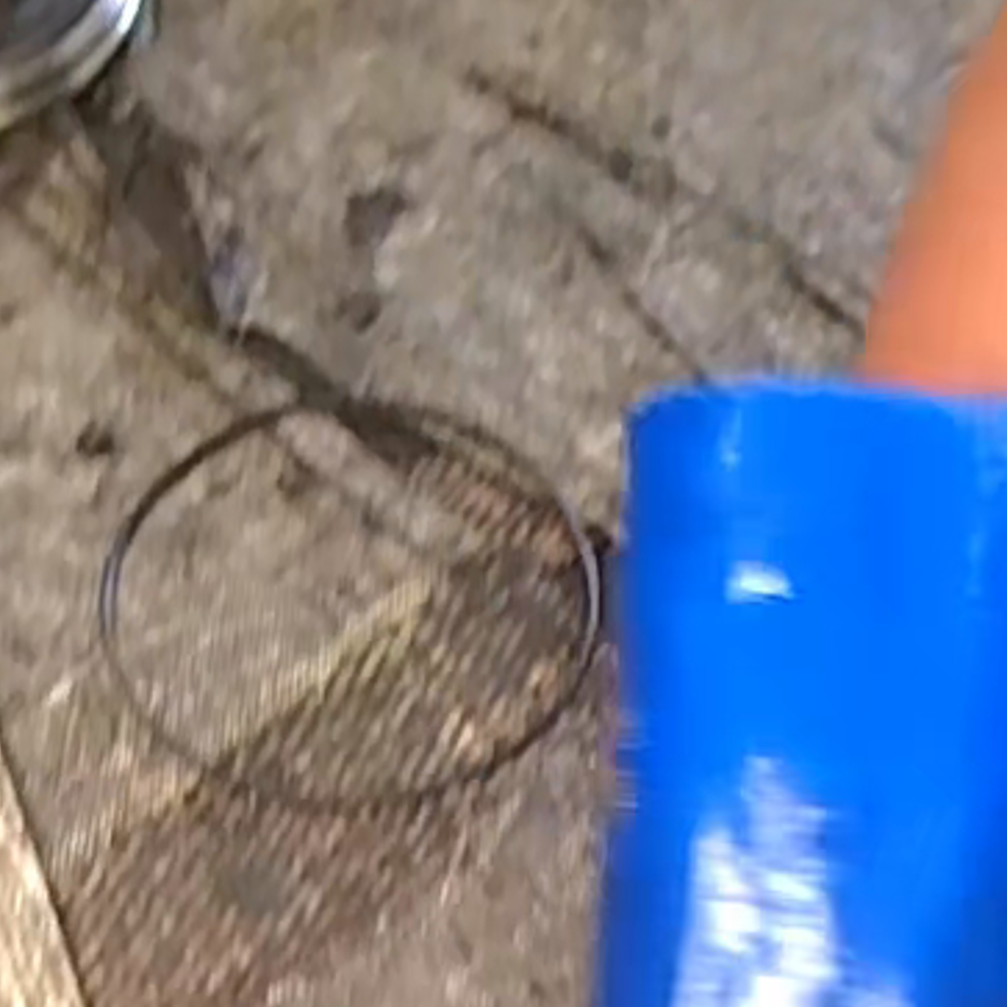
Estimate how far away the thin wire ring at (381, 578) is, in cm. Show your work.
Edges: (96, 603), (604, 603)
Physical span ≈ 17.9 cm
Span in the image = 604 − 96 = 508 px
Focal length ≈ 1620 px
Depth = focal length × physical span / span in the image = 1620 × 17.9 / 508 = 57.1 cm
